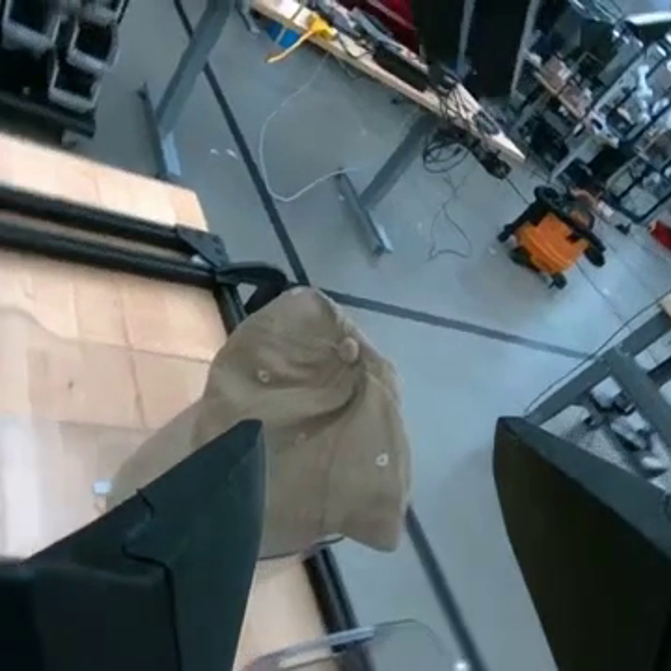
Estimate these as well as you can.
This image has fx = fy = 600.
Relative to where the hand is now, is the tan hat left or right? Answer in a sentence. To grasp the tan hat, the jaws have to slide left.
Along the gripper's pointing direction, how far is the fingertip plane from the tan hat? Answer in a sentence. Measured along the approach axis, the fingertips are short of the tan hat by 26.2 cm.
